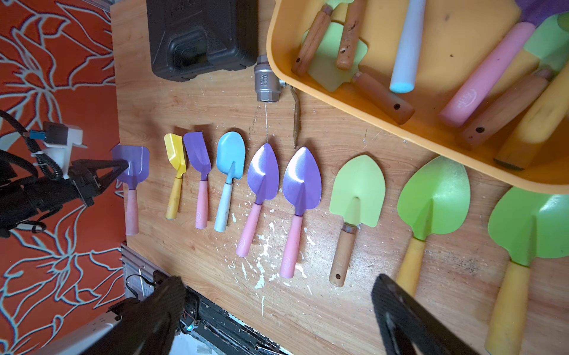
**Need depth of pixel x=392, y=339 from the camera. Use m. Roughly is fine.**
~0.08 meters

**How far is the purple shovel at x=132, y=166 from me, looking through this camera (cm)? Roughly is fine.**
~49 centimeters

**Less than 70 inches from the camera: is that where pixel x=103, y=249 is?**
yes

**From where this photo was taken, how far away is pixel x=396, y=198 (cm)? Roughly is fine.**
~28 centimeters

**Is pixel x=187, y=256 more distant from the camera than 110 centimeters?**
no

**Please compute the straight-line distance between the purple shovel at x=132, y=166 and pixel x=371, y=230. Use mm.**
~544 millimeters

